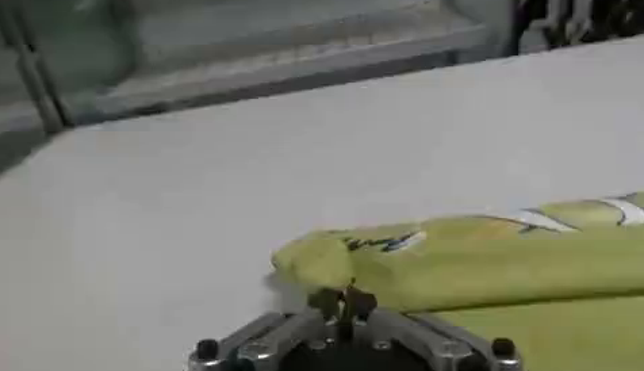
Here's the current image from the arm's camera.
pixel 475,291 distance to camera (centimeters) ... 20.6
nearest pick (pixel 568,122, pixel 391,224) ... pixel 391,224
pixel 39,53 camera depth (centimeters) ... 89.0
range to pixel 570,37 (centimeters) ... 105.9
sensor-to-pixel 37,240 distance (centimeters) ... 34.6
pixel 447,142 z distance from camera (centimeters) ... 37.3
